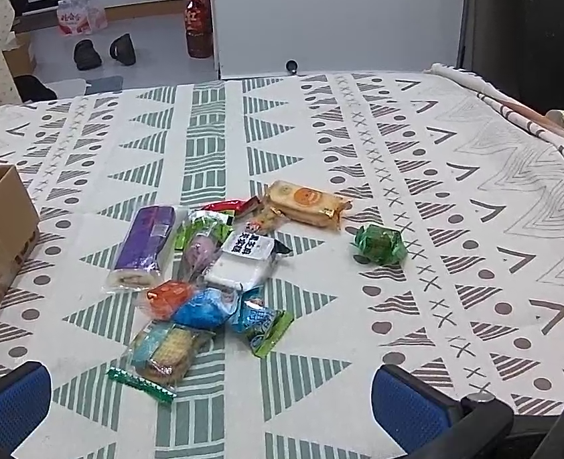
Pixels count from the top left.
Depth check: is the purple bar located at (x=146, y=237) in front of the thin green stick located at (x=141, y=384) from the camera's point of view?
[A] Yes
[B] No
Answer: [B] No
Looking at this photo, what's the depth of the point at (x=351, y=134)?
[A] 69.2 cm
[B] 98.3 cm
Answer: [A] 69.2 cm
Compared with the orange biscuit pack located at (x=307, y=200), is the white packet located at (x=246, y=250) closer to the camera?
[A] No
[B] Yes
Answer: [B] Yes
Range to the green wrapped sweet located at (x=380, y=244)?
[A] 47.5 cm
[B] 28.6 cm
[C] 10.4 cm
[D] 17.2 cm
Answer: [A] 47.5 cm
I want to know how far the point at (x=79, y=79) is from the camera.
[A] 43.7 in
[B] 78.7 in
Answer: [B] 78.7 in
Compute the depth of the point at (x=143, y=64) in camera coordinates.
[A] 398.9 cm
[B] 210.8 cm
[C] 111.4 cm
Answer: [B] 210.8 cm
